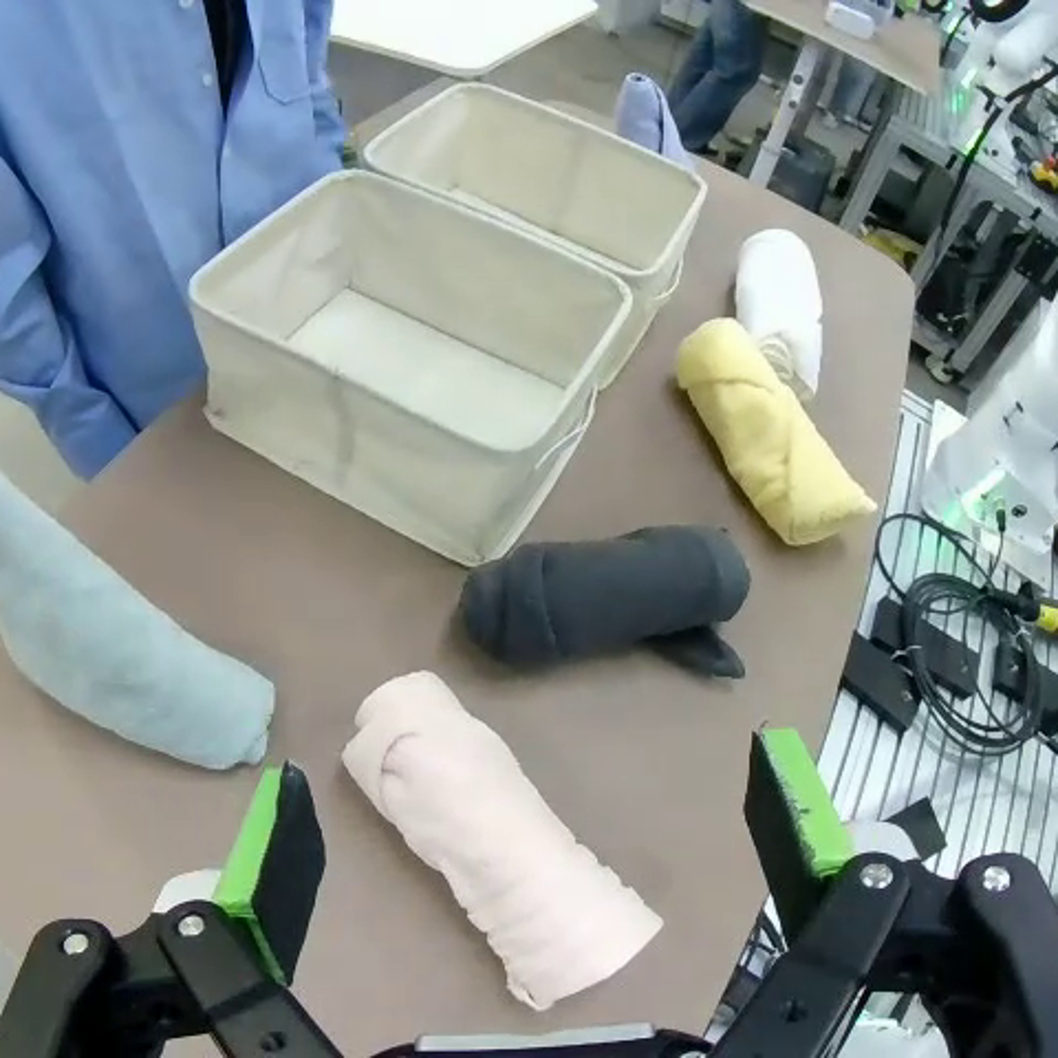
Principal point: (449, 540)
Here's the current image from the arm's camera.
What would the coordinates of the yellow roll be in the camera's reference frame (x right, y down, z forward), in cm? (27.7, -6.2, 61.9)
